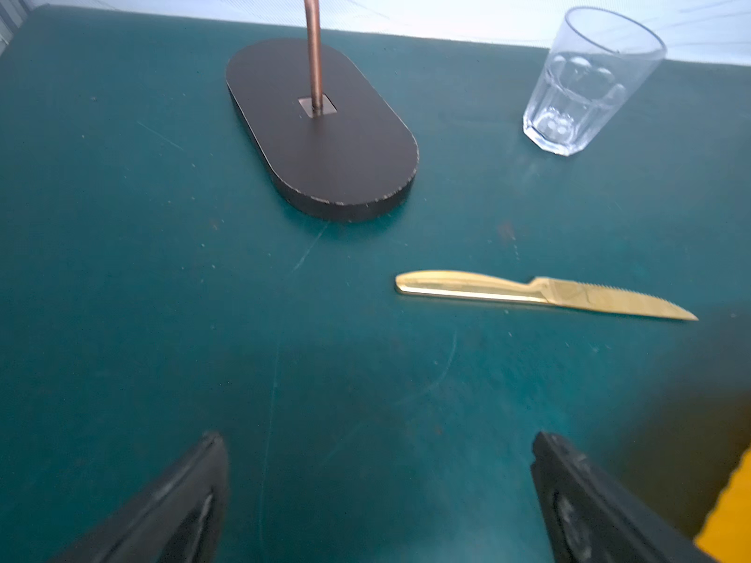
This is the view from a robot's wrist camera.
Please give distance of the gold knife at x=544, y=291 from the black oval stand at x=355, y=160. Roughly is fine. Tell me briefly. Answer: Roughly 6 inches in a straight line.
